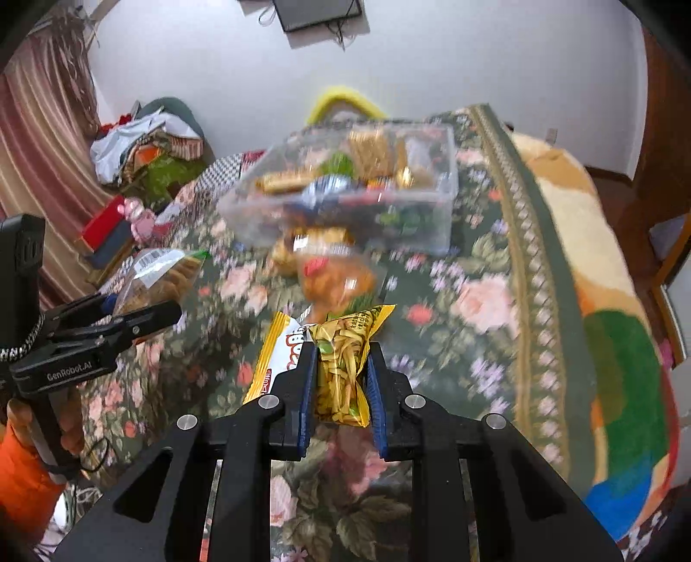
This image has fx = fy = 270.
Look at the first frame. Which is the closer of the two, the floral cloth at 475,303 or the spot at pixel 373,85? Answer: The floral cloth at 475,303
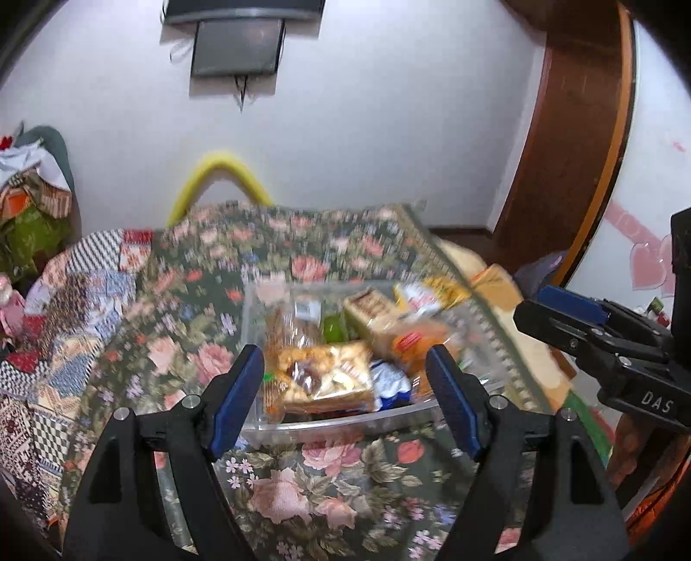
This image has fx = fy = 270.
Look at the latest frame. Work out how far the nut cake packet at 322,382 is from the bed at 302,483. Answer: 0.114 m
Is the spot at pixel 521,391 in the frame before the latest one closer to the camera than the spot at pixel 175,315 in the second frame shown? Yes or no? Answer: Yes
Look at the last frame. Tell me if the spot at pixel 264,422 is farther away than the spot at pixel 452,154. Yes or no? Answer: No
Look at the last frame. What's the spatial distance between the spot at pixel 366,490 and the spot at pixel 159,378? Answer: 0.246 m
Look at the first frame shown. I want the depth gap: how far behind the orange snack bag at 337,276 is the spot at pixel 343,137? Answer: 0.174 m
